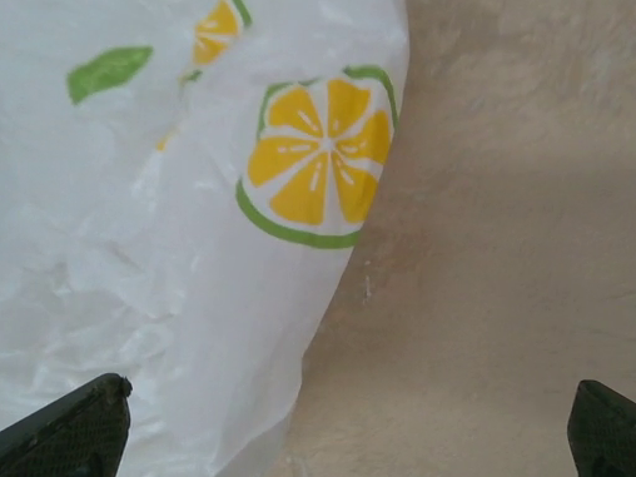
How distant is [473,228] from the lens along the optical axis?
0.665 feet

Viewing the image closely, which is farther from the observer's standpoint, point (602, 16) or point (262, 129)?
point (602, 16)

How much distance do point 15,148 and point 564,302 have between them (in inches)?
12.59

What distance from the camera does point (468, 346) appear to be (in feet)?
0.612

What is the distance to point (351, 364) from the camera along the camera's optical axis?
0.201m

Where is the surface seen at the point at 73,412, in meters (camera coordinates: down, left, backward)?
(0.027, 0.038, -0.078)

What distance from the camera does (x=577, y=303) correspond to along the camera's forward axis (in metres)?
0.178

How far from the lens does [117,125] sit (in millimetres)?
290

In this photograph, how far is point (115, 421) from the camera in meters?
0.087

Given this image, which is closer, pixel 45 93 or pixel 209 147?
pixel 209 147

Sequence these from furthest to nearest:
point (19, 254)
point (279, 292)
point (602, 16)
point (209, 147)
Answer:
point (19, 254), point (602, 16), point (209, 147), point (279, 292)

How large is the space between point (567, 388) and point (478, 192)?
8.5cm

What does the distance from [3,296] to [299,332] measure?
0.204 m

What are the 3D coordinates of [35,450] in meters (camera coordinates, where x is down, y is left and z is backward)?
(0.029, 0.038, -0.069)

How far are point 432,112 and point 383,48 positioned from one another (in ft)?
0.239

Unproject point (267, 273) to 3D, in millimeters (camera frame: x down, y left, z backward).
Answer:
(11, 15, -153)

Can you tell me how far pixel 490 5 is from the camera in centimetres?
24.1

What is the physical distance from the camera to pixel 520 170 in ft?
0.670

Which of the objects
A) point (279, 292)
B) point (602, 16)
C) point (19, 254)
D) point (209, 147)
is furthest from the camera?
point (19, 254)

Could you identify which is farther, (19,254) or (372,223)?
(19,254)

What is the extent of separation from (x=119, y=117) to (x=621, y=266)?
26.7cm

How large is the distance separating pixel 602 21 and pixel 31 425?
0.255 meters

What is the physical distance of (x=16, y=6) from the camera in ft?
0.963
